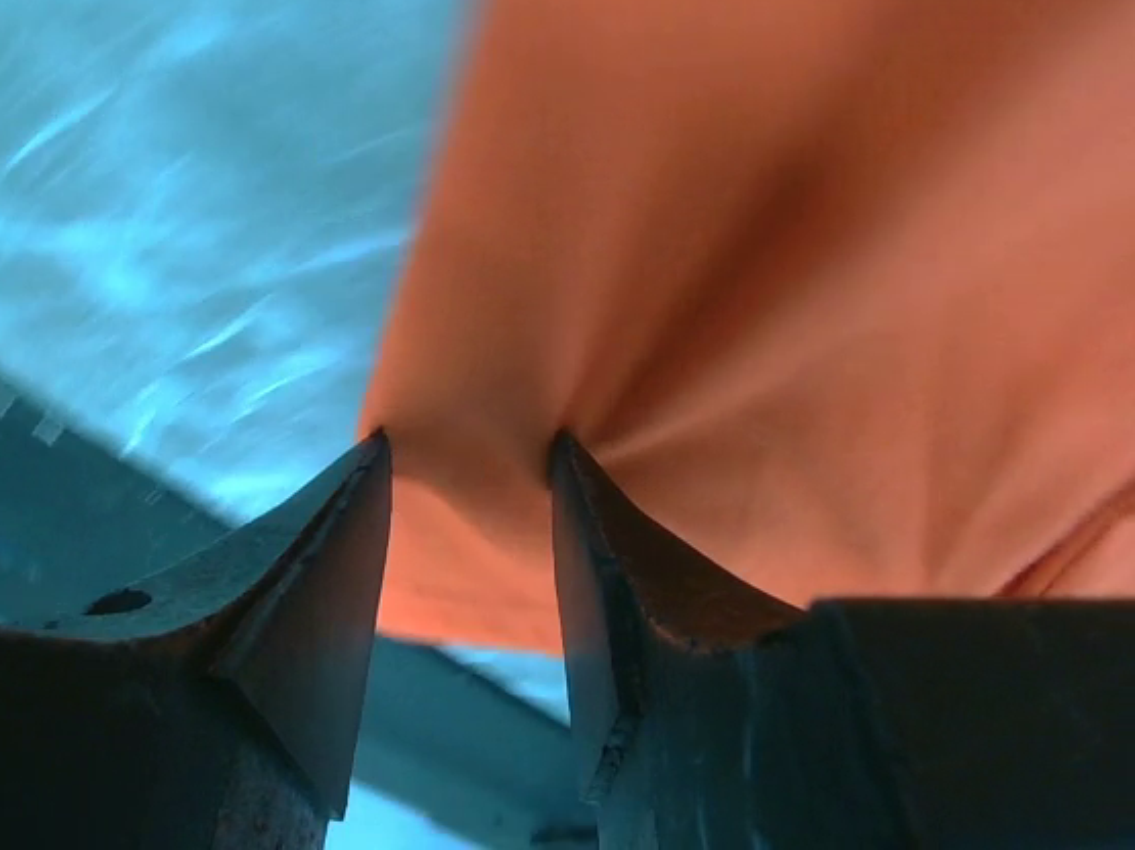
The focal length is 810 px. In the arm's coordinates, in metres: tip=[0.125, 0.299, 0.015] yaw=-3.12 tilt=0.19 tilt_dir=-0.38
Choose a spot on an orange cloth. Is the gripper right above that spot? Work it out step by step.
Orange cloth: pixel (778, 225)
Where the gripper would land: (471, 443)
Error right in the image ≈ 0.043 m
Error up in the image ≈ 0.052 m
Image right, in the arm's axes = (cos(yaw), sin(yaw)) = (cos(-3.12), sin(-3.12)) = (-1.000, -0.022)
Image up, in the arm's axes = (-sin(yaw), cos(yaw)) = (0.022, -1.000)
Move = error right * image right + error up * image up = 0.043 * (-1.000, -0.022) + 0.052 * (0.022, -1.000) = (-0.042, -0.053) m
New position = tip + move = (0.125, 0.299) + (-0.042, -0.053) = (0.083, 0.246) m
Distance to move = sqrt((-0.042)^2 + (-0.053)^2) = 0.068 m
Lined up (within 0.02 m)? 0.068 >= 0.02, so no
